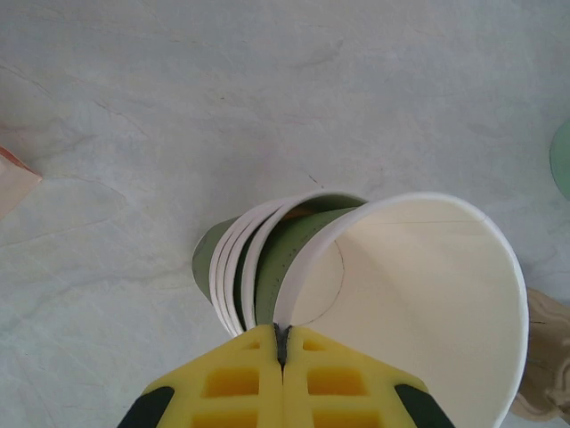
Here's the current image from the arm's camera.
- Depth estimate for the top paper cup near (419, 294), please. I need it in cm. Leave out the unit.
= 15.1
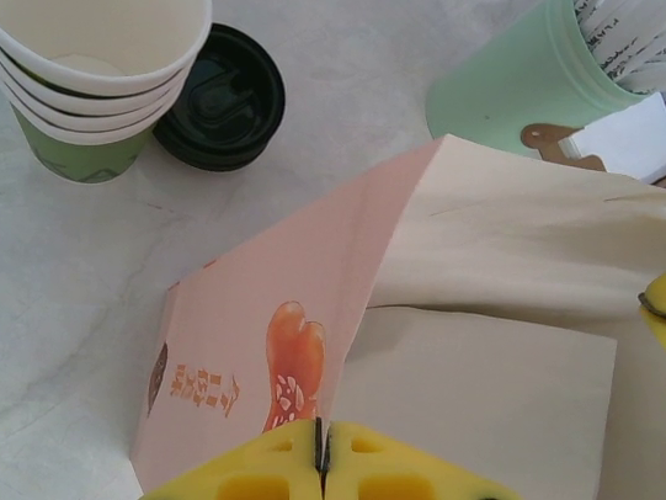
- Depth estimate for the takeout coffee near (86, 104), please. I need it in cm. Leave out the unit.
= 18.9
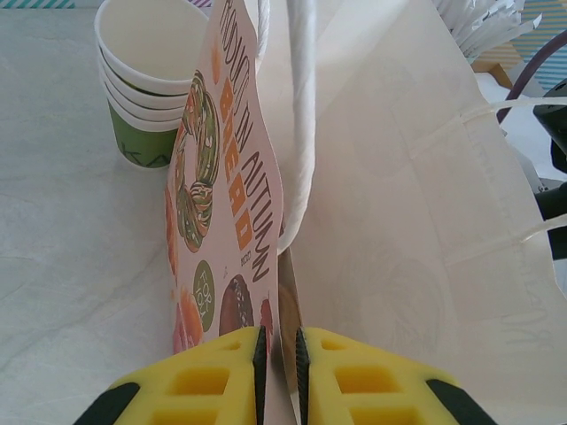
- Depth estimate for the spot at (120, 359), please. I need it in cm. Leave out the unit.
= 29.8
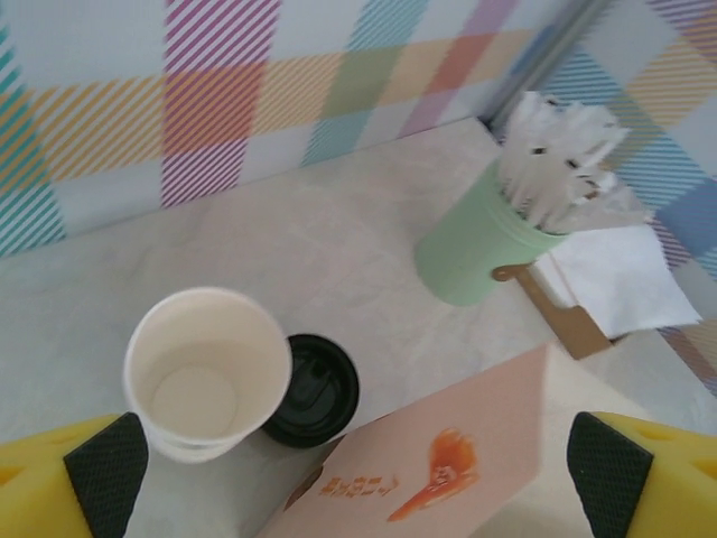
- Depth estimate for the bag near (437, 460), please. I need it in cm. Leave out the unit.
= 20.7
